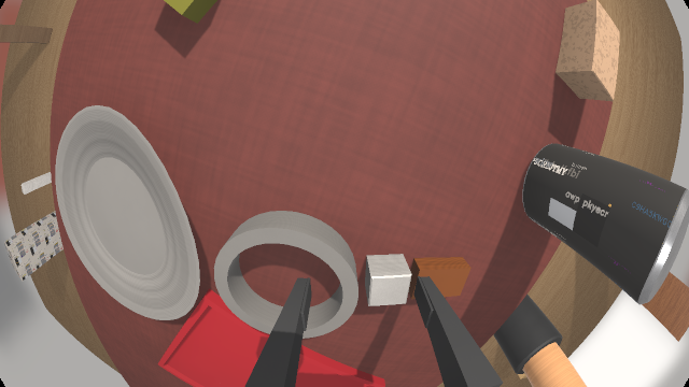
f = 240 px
Operator: How far should you strafe to line up with the cube seen at (387,280), in m? Reply in plain English.
Robot: I'd say 0.013 m to the right.
Operator: In the end effector's frame, what is the left/right and up/down move toward the box seen at (575,59), in m? Reply in plain English.
Robot: 0.153 m to the right and 0.163 m up, then it's aligned.
Operator: Determine the displacement, expressed in the gripper frame, that brings the fingertips to the tray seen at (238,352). Report lengths in m. Reply in plain English.
Robot: 0.121 m to the left, 0.113 m down and 0.014 m forward, gripper frame.
Operator: What left/right and up/down correction puts the plate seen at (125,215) dead ahead of the jaws, in m? Reply in plain English.
Robot: Needs 0.194 m to the left and 0.040 m up to point at the plate.
Operator: Can you tell me how I should move the hand, sideways, vertically and forward or back, to get to the block seen at (441,274), in m? Reply in plain English.
Robot: About 0.055 m to the right, 0.002 m up and 0.007 m forward.
Operator: What's the along-axis gap between the gripper tips and the plate, in m? Reply in plain English.
Robot: That'd be 0.010 m.
Operator: What would it take, sideways and vertically, for the arm to point at the can, in m? Reply in plain English.
Robot: Shift it 0.120 m to the right and 0.067 m up.
